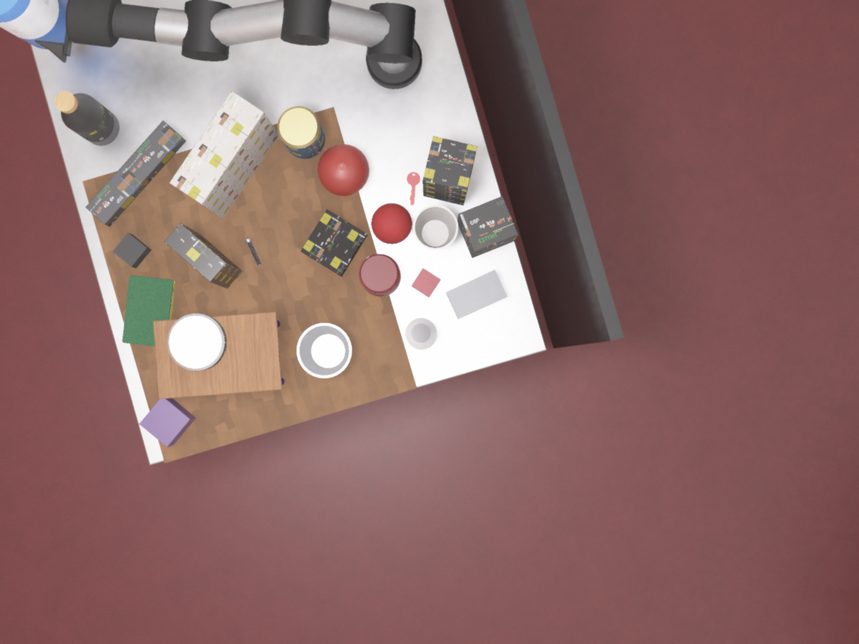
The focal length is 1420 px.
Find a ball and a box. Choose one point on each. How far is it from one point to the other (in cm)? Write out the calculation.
Ball: pixel (391, 223), depth ~ 224.2 cm
Box: pixel (487, 227), depth ~ 217.9 cm
Difference in the image plane ~ 14.8 cm
Depth difference = 224.2 - 217.9 = 6.3 cm
Distance = sqrt(difference in the image plane**2 + depth difference**2) = sqrt(14.8**2 + 6.3**2) = 16.1 cm
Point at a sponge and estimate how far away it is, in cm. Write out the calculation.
Pixel: (147, 308)
Edges: (145, 345), (152, 277)
Size in pixels = sqrt((152 - 145)**2 + (345 - 277)**2) = 68 px
Actual size ~ 10.9 cm
Depth = focal length * actual size / size in pixels = 1420 * 10.9 / 68 = 227.6 cm
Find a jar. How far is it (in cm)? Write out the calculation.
Pixel: (379, 275)
Edges: (364, 259), (395, 290)
Size in pixels = sqrt((395 - 364)**2 + (290 - 259)**2) = 44 px
Actual size ~ 6.7 cm
Depth = focal length * actual size / size in pixels = 1420 * 6.7 / 44 = 216.2 cm
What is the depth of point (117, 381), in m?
2.995
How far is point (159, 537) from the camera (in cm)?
298.5
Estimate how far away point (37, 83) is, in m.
3.014
